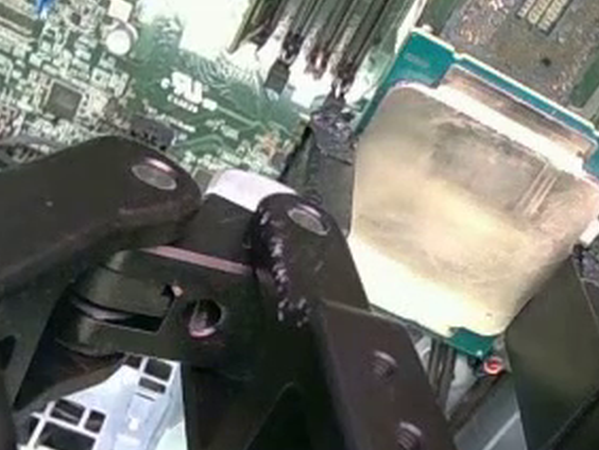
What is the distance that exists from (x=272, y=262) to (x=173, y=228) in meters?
0.013

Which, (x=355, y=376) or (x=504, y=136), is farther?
(x=504, y=136)

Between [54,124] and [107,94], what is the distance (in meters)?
0.025

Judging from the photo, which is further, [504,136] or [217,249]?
[504,136]

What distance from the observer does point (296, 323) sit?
94mm

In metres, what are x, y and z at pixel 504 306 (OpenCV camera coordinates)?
(0.037, 0.015, 0.149)

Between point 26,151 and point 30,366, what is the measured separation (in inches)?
9.53

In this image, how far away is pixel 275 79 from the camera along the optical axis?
0.924 feet

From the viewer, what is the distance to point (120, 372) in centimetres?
35.2

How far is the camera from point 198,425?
114mm

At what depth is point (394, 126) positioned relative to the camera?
0.472 ft

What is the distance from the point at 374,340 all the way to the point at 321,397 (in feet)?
0.037

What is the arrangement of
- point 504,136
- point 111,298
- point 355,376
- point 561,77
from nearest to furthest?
1. point 355,376
2. point 111,298
3. point 504,136
4. point 561,77

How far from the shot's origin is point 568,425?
0.406ft

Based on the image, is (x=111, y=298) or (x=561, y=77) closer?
(x=111, y=298)

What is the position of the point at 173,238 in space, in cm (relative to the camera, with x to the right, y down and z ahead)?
(-1.6, 0.2, 10.8)

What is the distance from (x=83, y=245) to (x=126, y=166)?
0.018 metres

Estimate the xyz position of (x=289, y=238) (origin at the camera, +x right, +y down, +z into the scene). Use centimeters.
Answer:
(-0.1, 0.2, 11.0)

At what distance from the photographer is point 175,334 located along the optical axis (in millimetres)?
110

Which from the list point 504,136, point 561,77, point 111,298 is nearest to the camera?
point 111,298

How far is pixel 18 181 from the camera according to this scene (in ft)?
0.309

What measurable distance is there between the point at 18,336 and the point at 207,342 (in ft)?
0.095

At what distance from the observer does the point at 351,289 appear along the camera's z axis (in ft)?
0.332
